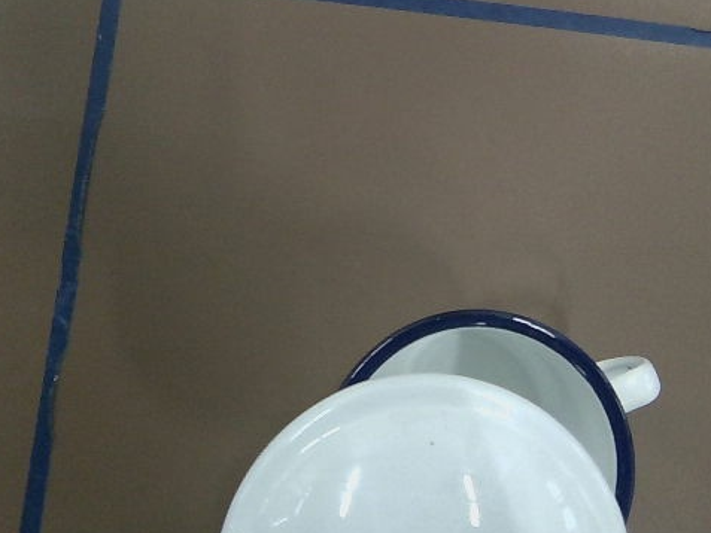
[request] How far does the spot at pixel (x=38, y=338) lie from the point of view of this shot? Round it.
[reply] About 35 centimetres.
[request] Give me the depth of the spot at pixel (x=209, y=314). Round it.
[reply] About 35 centimetres.
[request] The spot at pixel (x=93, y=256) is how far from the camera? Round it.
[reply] About 35 centimetres.
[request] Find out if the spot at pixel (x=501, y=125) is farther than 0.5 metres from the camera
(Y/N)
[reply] N.
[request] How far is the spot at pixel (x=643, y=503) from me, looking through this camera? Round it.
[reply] About 34 centimetres.
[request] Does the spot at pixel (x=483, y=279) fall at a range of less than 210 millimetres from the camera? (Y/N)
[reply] N.
